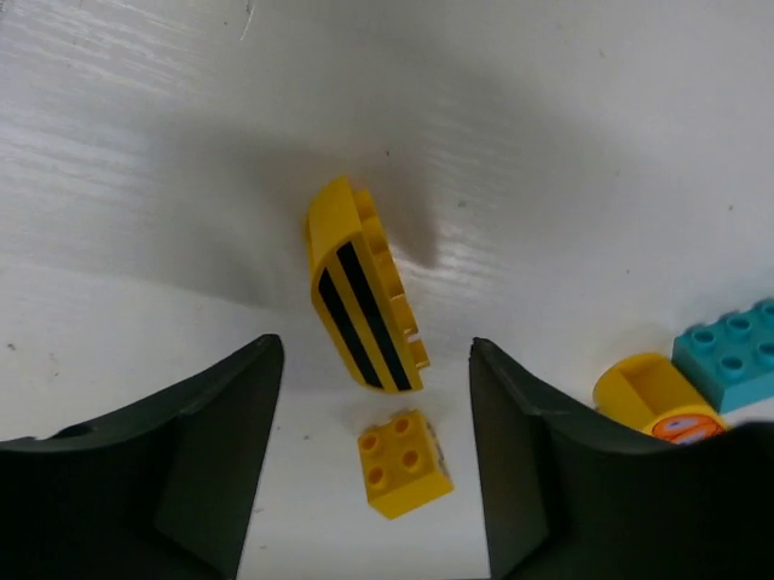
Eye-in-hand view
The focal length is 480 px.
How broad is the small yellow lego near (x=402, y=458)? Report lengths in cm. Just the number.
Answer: 3.3
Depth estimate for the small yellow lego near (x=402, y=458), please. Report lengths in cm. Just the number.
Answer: 19.0
